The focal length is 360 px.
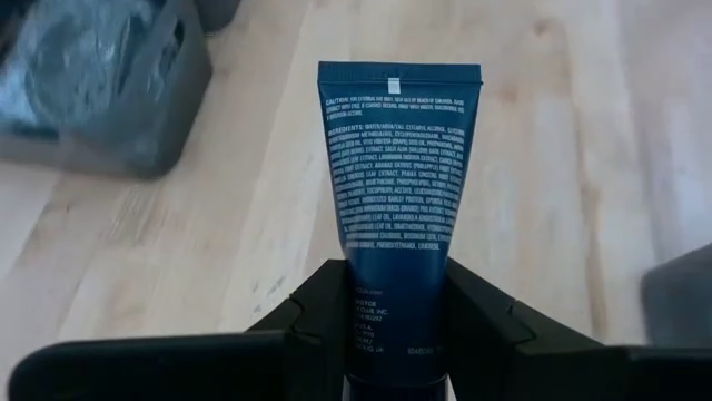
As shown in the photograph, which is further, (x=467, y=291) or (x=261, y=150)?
(x=261, y=150)

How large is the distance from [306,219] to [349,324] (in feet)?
0.566

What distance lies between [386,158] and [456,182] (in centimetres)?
1.9

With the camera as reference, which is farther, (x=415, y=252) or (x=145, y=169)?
(x=145, y=169)

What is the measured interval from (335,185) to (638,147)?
29.6cm

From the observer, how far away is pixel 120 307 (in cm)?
22.6

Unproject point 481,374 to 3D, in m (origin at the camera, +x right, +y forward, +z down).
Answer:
(0.024, 0.071, 0.034)

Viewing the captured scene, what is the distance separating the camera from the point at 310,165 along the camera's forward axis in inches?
10.55

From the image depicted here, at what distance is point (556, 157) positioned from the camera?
0.276m

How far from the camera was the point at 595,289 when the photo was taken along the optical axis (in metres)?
0.239

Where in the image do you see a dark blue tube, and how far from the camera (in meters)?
(397, 167), 0.090 meters

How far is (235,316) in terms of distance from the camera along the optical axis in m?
0.226

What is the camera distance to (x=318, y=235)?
248 mm

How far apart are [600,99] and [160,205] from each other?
35.6cm

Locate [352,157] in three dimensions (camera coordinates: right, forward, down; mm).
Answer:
(-2, 92, -12)

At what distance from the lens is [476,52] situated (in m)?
0.314

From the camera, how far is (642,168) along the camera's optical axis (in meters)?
0.274

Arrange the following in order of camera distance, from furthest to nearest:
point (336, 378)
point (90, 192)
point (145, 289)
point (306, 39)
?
point (306, 39), point (90, 192), point (145, 289), point (336, 378)
